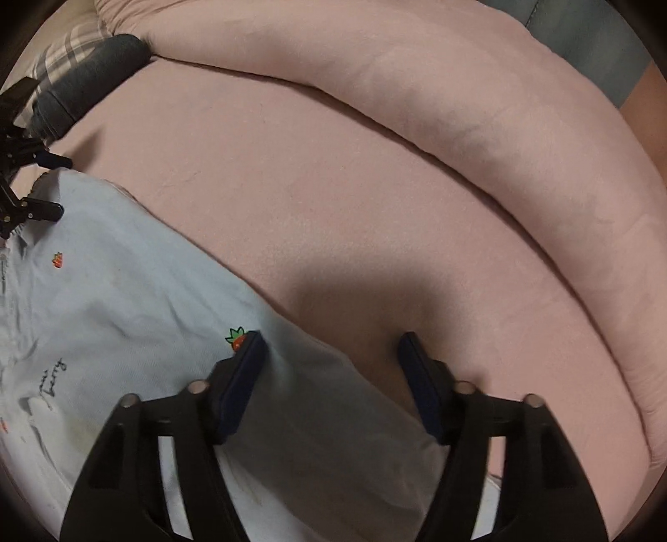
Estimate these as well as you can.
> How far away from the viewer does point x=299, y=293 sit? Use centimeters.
10.5 cm
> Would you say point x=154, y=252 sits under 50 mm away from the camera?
no
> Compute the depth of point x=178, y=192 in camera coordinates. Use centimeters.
11.6 cm
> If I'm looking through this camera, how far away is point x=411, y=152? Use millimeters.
135 mm
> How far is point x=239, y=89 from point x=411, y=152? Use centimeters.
13.7 cm
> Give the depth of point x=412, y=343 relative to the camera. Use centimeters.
9.5 cm
